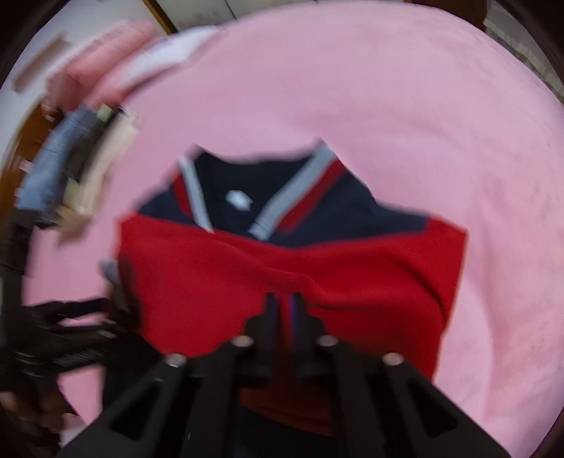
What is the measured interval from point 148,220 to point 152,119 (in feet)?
1.013

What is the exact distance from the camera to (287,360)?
0.105m

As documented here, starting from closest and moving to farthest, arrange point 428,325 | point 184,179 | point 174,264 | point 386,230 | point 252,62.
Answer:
point 428,325 < point 386,230 < point 174,264 < point 184,179 < point 252,62

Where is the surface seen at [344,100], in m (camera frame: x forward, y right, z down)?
(0.179, 0.063, -0.145)

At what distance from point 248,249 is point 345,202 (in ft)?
0.234

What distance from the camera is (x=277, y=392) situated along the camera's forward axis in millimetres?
101

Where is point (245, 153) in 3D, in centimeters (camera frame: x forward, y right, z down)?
(18.8, -3.5, -8.3)

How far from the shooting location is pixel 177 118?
0.913ft

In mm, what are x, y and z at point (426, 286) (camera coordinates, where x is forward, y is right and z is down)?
(102, 82, 25)

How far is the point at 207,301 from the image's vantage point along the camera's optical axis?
0.136m

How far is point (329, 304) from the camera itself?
11.4 cm

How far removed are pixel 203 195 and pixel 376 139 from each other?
0.151 meters

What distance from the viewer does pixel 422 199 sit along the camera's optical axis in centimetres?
12.5

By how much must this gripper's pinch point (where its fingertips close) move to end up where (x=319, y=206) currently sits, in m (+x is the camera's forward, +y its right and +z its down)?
(0.012, 0.023, -0.060)

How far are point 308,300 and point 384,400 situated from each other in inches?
2.86

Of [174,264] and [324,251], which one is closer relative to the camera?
[324,251]

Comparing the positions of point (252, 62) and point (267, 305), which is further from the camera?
point (252, 62)

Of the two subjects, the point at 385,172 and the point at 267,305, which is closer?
the point at 267,305

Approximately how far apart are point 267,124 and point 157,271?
0.564 feet

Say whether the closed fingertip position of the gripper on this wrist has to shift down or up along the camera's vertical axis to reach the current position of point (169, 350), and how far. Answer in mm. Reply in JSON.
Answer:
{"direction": "down", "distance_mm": 46}

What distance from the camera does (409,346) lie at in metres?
0.092

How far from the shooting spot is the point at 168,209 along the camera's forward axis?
180mm

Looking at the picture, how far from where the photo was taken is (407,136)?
145 mm

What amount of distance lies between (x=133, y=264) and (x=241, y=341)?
15.3 cm

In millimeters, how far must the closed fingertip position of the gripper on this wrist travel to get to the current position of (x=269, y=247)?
35

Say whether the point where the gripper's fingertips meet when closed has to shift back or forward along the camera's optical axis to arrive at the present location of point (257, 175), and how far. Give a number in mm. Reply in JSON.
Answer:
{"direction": "forward", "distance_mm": 36}

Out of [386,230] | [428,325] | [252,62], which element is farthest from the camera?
[252,62]
